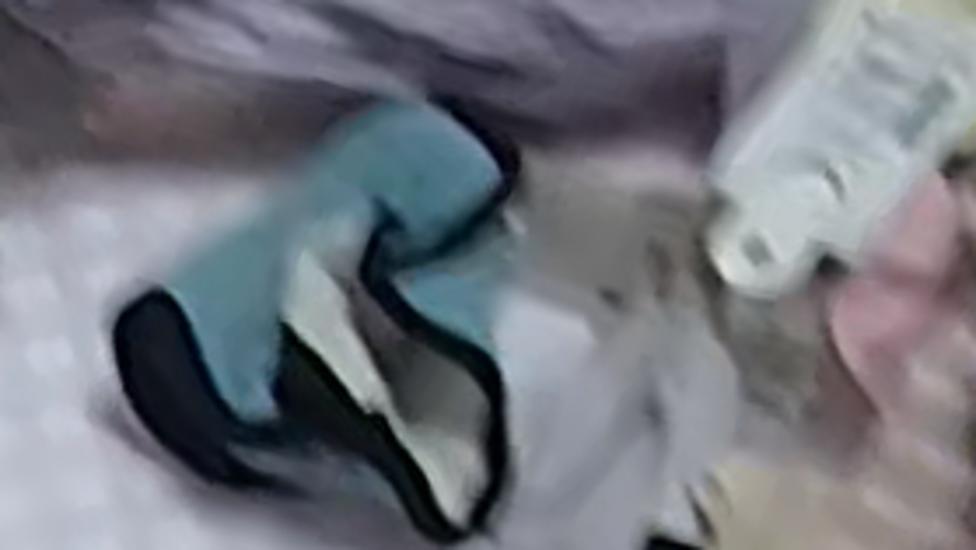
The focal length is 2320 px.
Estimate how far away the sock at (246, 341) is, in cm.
59.1
